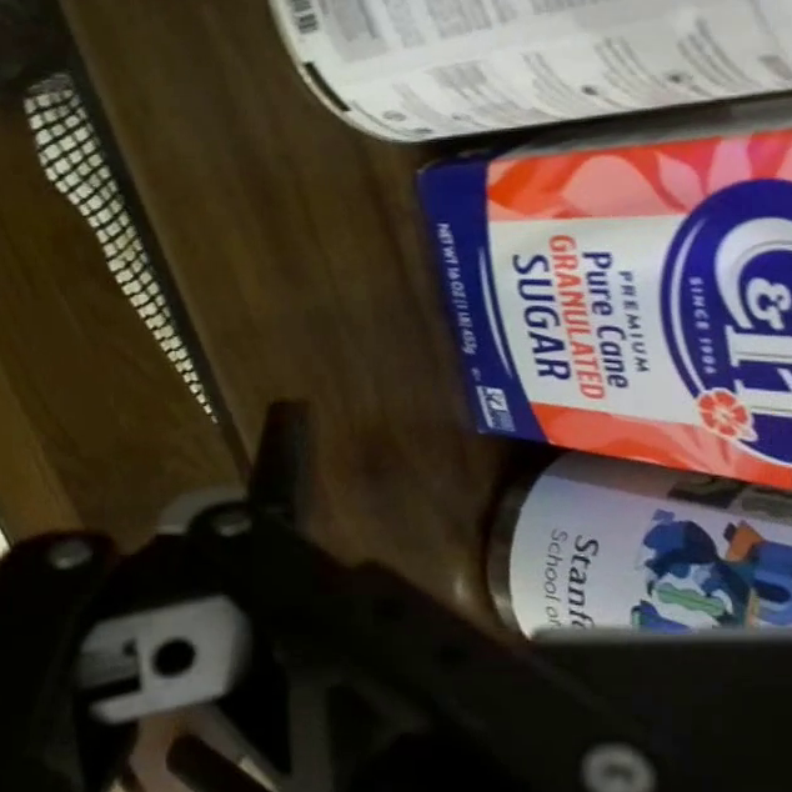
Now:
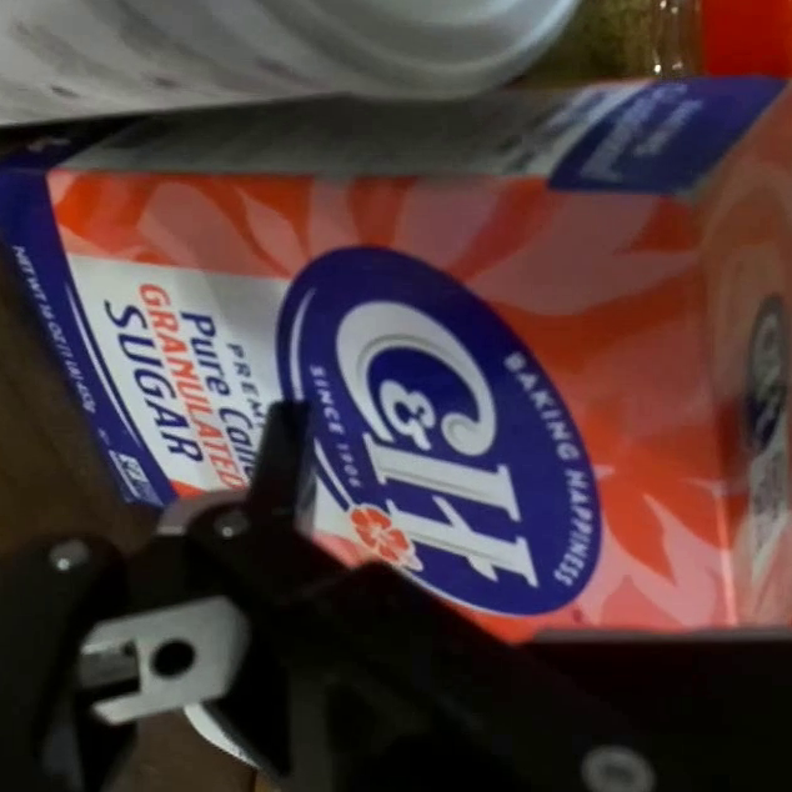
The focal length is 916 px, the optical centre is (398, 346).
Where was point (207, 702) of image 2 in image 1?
on the gripper
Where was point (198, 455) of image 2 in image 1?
[566, 373]
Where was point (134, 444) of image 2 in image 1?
[505, 375]
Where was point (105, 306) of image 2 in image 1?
[513, 259]
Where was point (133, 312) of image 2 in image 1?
[538, 260]
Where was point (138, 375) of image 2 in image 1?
[528, 312]
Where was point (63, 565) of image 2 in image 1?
on the gripper
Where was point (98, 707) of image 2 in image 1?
on the gripper
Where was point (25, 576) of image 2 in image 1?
on the gripper
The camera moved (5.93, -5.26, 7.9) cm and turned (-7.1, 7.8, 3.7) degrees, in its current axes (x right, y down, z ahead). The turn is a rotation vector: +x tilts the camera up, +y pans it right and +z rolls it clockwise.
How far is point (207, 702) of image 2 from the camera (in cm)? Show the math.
Same point in image 1: it moves with the camera, so can't triangulate
Depth by eye ≈ 11.7 cm
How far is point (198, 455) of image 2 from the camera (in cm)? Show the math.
Same point in image 1: (566, 373)
Lens distortion: small
Corrected for the turn = (566, 373) rotated by (7.1, -7.8, -3.7) degrees = (438, 253)
Disparity in x = 438 - 198 = 240 px
Pixels from centre = 438 - 398 = 40 px
Depth = (focal length * move right - pixels from centre * move ahead) / disparity = (916 * 5.93 - 40 * 7.9) / 240 = (5431.88 - 316) / 240 = 5115.88 / 240 = 21.3 cm
